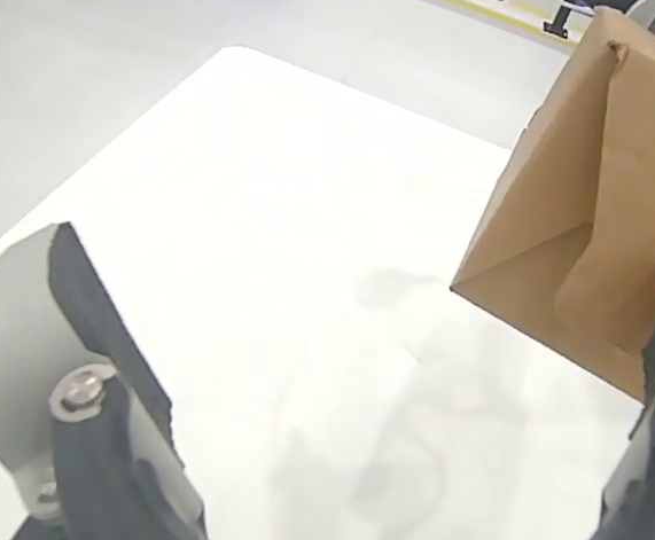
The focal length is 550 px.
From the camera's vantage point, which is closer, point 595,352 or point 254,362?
point 595,352

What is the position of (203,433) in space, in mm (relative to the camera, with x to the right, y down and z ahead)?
(-70, 94, 330)

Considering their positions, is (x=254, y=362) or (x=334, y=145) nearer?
(x=254, y=362)

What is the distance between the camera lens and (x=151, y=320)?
14.74 inches

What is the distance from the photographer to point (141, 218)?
1.420 ft

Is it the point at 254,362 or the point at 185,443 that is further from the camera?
the point at 254,362

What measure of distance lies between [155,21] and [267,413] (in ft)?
6.191

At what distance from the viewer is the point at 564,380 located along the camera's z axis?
0.415 m

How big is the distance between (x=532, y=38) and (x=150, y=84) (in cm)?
193.1

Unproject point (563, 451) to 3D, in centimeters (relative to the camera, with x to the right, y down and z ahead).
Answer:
(16.4, 12.8, 37.1)

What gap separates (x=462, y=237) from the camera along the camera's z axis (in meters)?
0.502

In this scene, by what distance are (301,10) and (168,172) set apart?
1998mm

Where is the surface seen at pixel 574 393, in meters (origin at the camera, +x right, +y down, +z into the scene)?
(0.190, 0.097, 0.408)

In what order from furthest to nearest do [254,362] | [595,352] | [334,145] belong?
[334,145] → [254,362] → [595,352]

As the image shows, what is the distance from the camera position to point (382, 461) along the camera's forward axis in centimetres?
33.9

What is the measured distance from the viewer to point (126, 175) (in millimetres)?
461

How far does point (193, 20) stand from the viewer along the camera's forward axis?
6.405 feet

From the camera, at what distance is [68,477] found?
0.075m

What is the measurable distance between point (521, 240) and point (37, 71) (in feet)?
5.702

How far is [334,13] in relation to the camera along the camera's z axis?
2.273 meters

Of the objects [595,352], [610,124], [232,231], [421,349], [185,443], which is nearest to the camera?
[610,124]

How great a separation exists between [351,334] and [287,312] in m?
0.048

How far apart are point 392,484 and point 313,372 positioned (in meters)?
0.088
